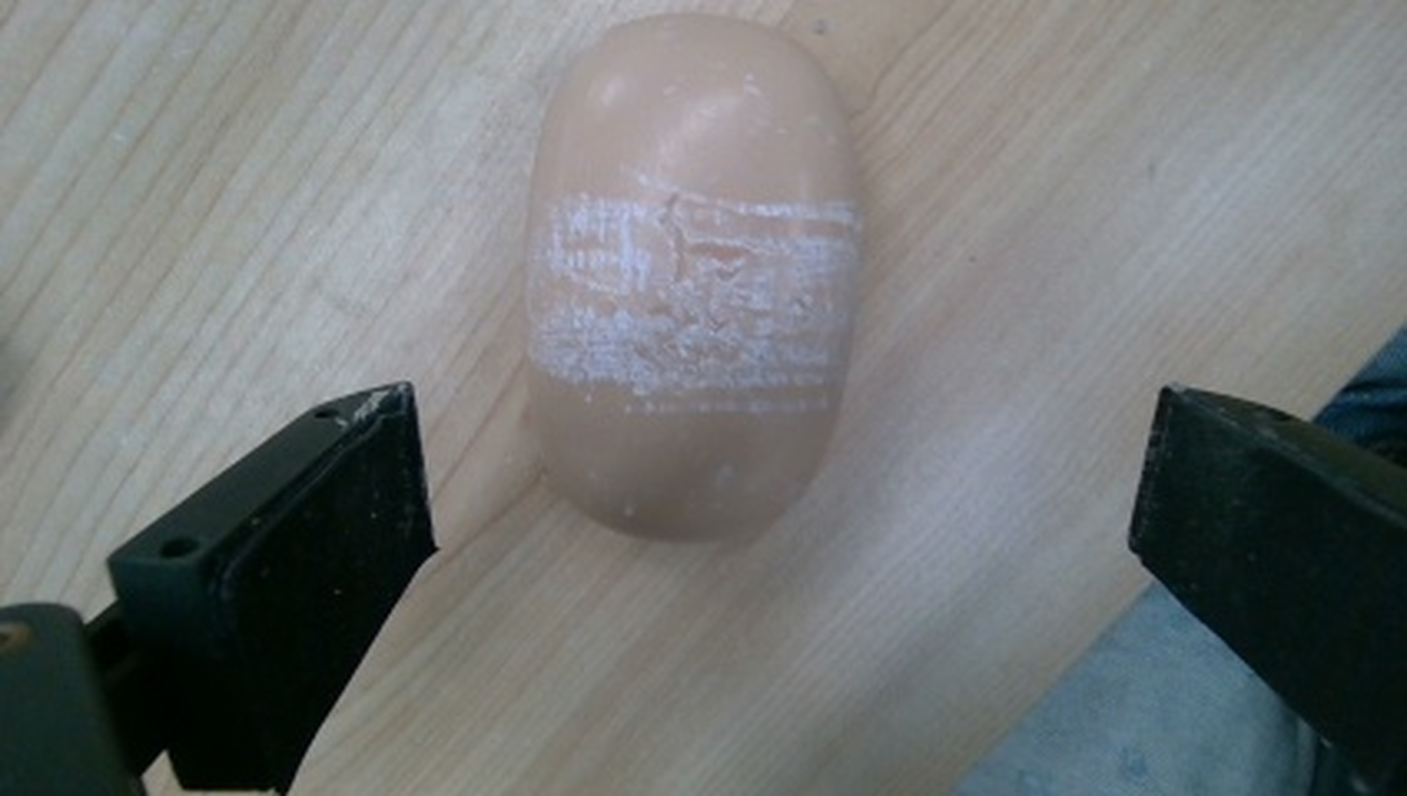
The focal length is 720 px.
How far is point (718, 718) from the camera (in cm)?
16.0
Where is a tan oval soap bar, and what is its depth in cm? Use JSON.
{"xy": [695, 190], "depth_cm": 11.4}
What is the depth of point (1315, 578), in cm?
6.9
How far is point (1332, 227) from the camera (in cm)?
14.3
